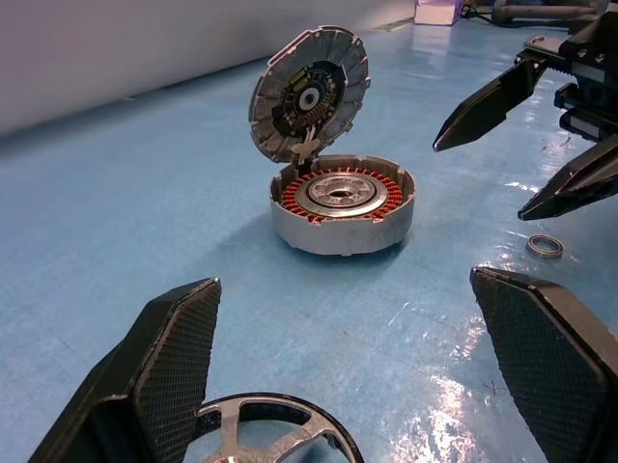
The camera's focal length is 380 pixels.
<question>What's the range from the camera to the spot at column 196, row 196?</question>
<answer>about 0.324 m</answer>
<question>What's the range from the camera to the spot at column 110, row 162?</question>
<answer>about 0.384 m</answer>
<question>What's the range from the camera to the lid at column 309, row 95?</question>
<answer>about 0.234 m</answer>
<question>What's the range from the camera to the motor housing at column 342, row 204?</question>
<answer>about 0.239 m</answer>
